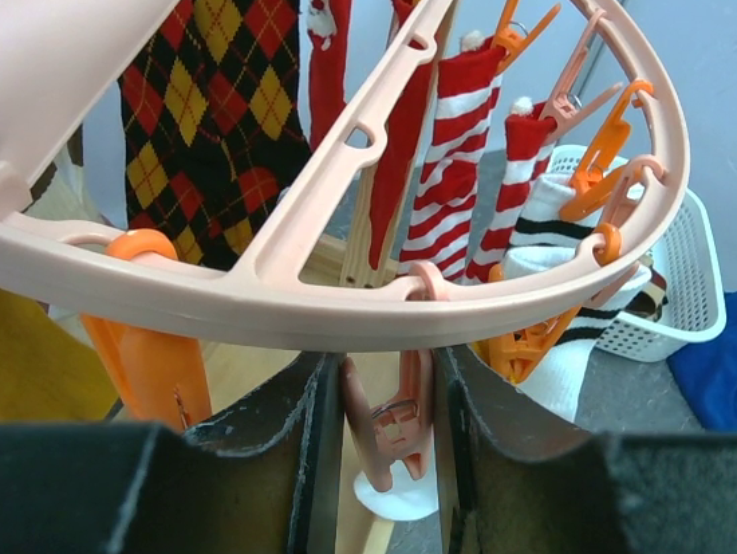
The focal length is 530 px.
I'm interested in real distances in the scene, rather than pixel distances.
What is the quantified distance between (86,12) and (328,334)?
82 mm

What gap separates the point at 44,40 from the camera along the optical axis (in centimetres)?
10.1

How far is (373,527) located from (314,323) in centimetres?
34.7

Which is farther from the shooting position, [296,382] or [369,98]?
[369,98]

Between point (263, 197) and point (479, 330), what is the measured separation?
36.4 centimetres

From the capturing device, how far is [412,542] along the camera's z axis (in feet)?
1.457

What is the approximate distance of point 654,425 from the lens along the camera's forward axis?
56.5cm

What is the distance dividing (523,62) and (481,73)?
24.01 inches

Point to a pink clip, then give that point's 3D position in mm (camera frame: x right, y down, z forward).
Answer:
[395, 419], at (7, 35, 131)

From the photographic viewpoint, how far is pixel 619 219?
0.599ft

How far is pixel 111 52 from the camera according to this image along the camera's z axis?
11.4 cm

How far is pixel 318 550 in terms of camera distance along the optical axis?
82mm

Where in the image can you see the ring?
(295, 311)

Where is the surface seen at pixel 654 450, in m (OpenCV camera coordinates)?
(0.018, 0.011, 0.033)

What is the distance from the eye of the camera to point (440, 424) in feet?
0.364

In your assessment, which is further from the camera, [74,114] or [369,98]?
[369,98]

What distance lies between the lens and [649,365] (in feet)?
2.040

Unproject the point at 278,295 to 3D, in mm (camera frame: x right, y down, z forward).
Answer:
(-16, 3, 97)

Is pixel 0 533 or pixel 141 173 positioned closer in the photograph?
pixel 0 533
